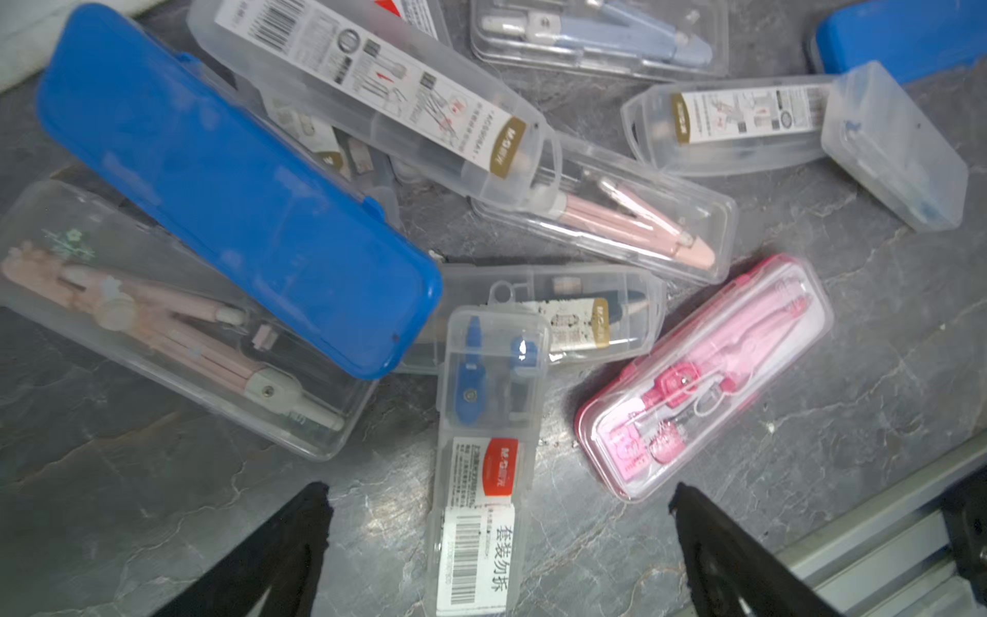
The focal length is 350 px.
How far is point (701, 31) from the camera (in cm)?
18.8
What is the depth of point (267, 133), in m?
0.12
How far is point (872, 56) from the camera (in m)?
0.20
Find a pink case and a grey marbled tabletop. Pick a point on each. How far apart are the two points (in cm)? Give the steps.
Pink case: at (705, 374), depth ≈ 17.4 cm
Grey marbled tabletop: at (160, 508), depth ≈ 14.0 cm
Offset in the image plane ≈ 24.5 cm
Depth offset = 17.4 - 14.0 = 3.4 cm
Total distance = √(offset in the image plane² + depth offset²) = √(24.5² + 3.4²) = 24.7 cm
